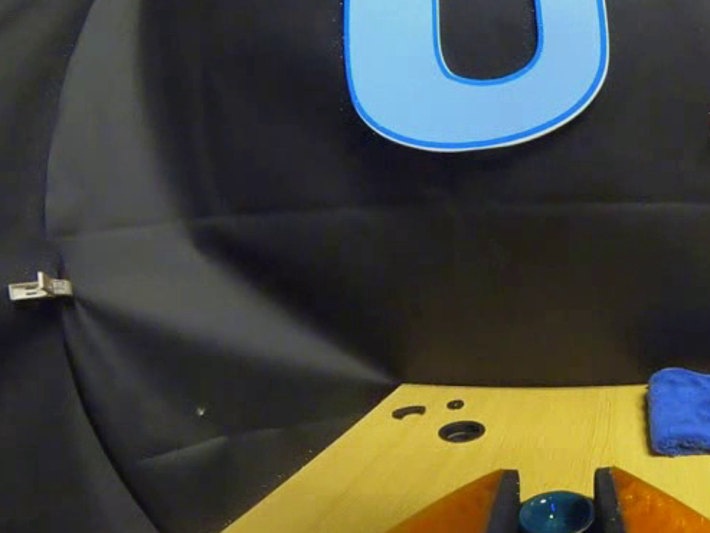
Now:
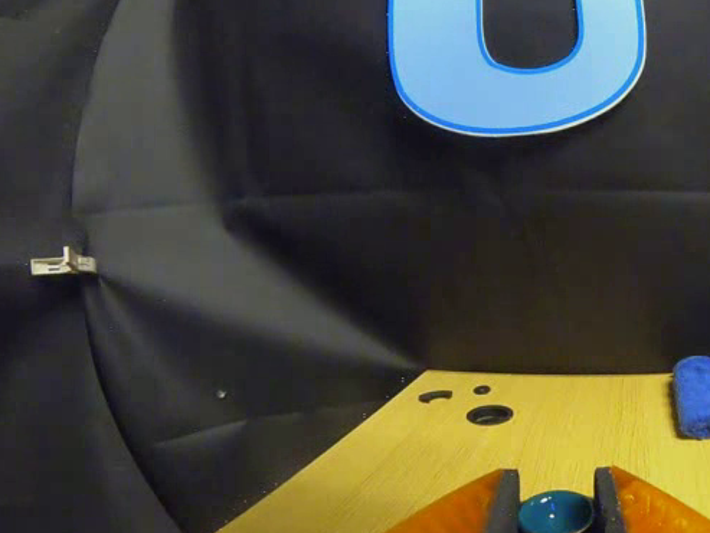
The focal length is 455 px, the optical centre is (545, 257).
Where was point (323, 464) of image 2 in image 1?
[301, 480]
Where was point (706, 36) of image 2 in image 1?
[673, 39]
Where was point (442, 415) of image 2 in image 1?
[416, 431]
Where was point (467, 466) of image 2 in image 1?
[437, 485]
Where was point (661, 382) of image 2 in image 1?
[636, 395]
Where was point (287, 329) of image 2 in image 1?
[261, 346]
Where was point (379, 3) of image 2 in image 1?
[335, 15]
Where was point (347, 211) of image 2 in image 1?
[313, 228]
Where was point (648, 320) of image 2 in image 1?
[621, 333]
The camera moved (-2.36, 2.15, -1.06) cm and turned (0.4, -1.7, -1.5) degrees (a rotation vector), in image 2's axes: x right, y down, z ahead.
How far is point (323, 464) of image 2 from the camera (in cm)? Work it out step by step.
Match in image 1: (301, 480)
Lens distortion: too large to triangulate
Depth ≈ 35.8 cm
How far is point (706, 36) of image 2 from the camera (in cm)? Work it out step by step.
Match in image 1: (673, 39)
Lens distortion: too large to triangulate
Depth ≈ 42.2 cm
